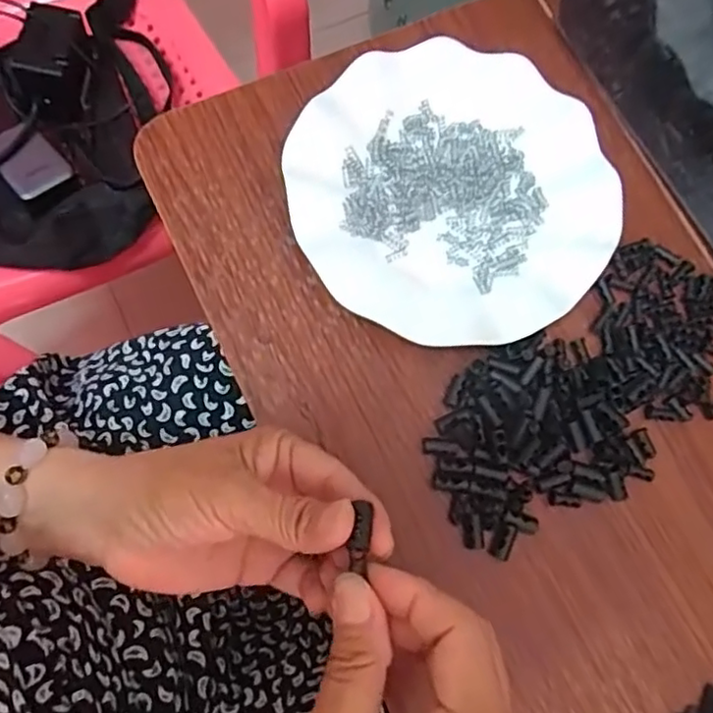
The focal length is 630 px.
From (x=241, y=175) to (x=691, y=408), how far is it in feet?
0.98

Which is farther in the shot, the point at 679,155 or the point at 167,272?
the point at 167,272

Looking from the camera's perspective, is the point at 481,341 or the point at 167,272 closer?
the point at 481,341

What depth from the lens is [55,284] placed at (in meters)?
0.59

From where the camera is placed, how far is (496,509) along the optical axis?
1.104ft

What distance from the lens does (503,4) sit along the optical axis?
432mm

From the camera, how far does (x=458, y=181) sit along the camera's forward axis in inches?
14.98

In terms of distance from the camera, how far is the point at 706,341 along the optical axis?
371 mm

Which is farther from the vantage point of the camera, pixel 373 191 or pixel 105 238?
pixel 105 238

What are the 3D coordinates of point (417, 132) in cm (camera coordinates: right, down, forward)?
(3.8, -13.8, 38.8)

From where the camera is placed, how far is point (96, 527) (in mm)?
263

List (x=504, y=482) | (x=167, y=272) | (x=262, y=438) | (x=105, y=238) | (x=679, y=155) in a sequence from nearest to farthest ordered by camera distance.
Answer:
(x=262, y=438), (x=504, y=482), (x=679, y=155), (x=105, y=238), (x=167, y=272)

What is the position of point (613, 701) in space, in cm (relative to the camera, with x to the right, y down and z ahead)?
(13.2, 17.7, 32.5)

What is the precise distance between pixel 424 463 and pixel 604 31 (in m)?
0.28

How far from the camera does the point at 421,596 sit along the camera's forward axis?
0.749 feet

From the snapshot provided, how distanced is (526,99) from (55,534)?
351 millimetres

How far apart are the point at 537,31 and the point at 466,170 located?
12.9 centimetres

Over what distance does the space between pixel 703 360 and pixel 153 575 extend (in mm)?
318

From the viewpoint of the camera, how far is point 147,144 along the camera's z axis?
1.247 ft

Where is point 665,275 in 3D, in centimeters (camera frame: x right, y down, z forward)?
(18.5, -4.9, 38.0)

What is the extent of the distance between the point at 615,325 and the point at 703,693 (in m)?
0.20

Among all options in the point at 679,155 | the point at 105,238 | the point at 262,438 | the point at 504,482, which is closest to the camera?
the point at 262,438

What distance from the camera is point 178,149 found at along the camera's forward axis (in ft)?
1.25
